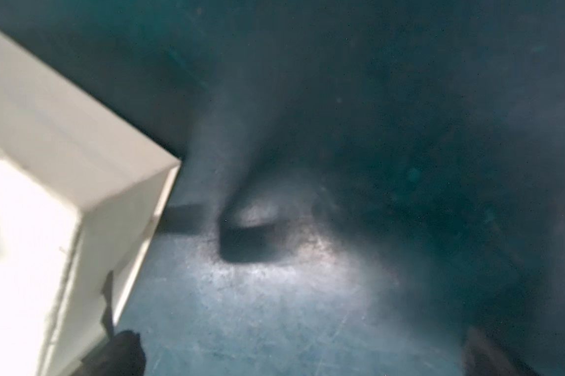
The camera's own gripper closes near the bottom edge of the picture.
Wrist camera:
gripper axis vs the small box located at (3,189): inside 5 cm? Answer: No.
